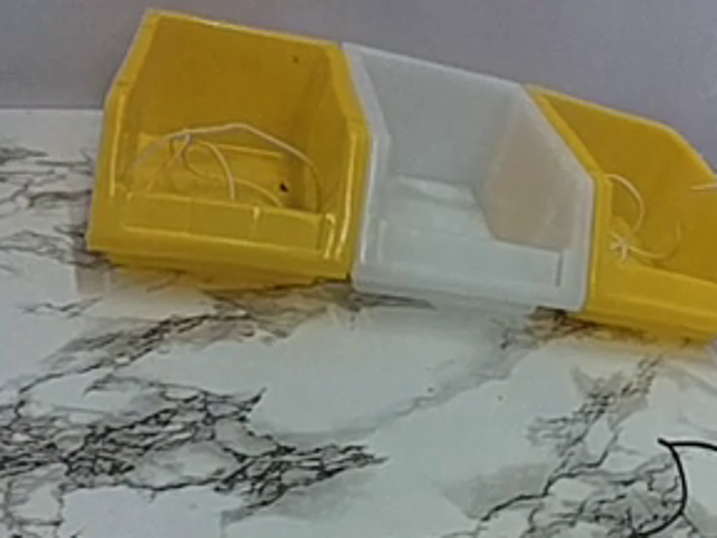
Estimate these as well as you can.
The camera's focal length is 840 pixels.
From where this photo was taken, how far away is the surface at (419, 180) (mm)? Return JSON. Answer: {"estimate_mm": 552}
Please identify which of the surface at (93, 397) and the surface at (441, 332) is nearest the camera. Return JSON. Answer: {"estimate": "surface at (93, 397)"}
Checking: how far is the surface at (168, 237) from the surface at (441, 332) (mm)? Return JSON. Answer: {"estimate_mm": 142}
